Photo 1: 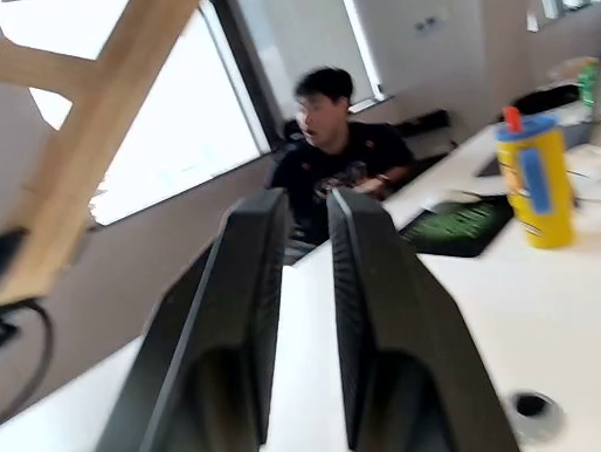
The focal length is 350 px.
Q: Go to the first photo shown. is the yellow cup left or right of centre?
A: right
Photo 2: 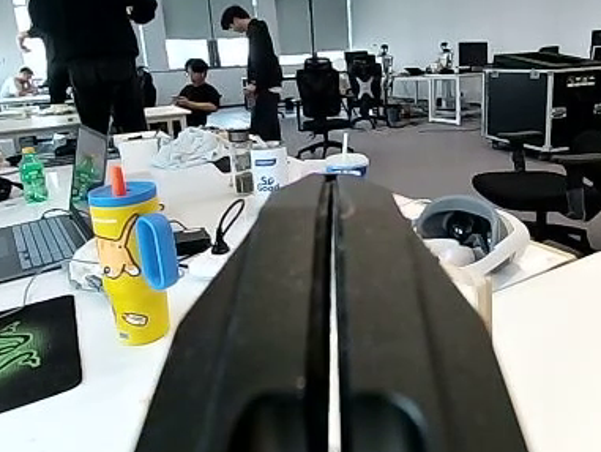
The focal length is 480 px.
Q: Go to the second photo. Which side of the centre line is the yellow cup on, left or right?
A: left
